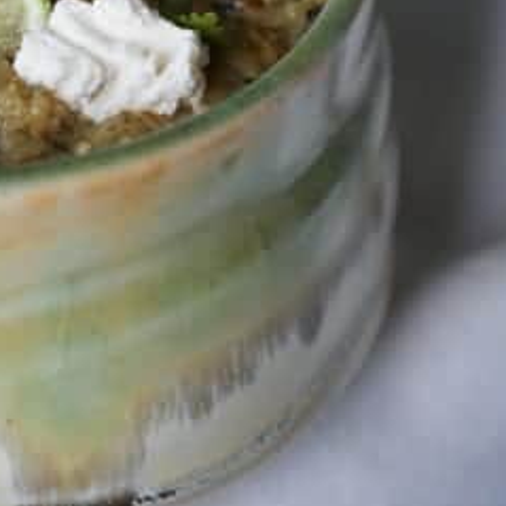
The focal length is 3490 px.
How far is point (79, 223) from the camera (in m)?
0.441
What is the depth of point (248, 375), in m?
0.467
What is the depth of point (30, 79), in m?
0.471
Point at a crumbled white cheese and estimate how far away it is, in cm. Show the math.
Position in the image: (113, 58)
Edges: (20, 43), (202, 70)
Size in pixels = √((202 − 20)² + (70 − 43)²) = 184 px
Physical size ≈ 2.5 cm
Distance from the camera = focal length × physical size ÷ size in pixels = 3490 × 2.5 ÷ 184 = 47.4 cm
